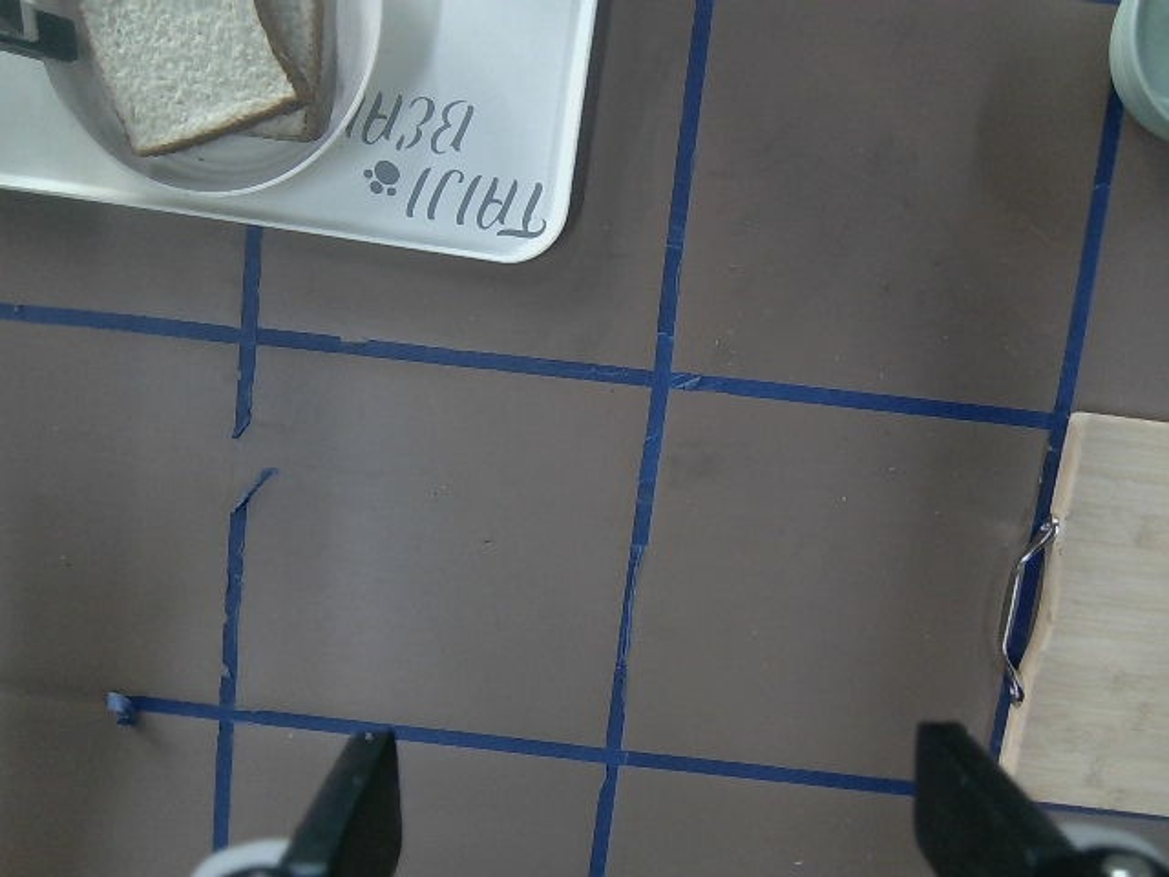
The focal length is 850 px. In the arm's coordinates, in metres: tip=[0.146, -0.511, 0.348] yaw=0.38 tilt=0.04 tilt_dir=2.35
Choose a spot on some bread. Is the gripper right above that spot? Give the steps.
Bread: pixel (192, 72)
Going straight down, the gripper lands at: (619, 490)
Error right in the picture: about -0.221 m
Error up in the picture: about 0.233 m
Picture right, in the arm's axes = (cos(yaw), sin(yaw)) = (cos(0.38), sin(0.38)) = (0.929, 0.371)
Picture up, in the arm's axes = (-sin(yaw), cos(yaw)) = (-0.371, 0.929)
Move = error right * picture right + error up * picture up = -0.221 * (0.929, 0.371) + 0.233 * (-0.371, 0.929) = (-0.292, 0.134) m
Target = tip + move = (0.146, -0.511) + (-0.292, 0.134) = (-0.146, -0.377) m
Distance to move = sqrt((-0.292)^2 + 0.134^2) = 0.321 m
Lined up (within 0.02 m)? 0.321 >= 0.02, so no
